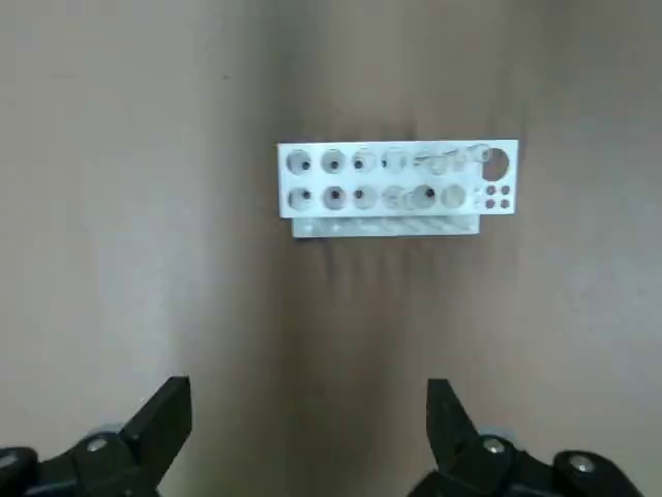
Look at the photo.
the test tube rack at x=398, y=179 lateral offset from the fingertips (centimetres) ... right by 6.6
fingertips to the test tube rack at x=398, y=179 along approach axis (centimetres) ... 23.3
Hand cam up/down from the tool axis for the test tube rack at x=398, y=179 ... up
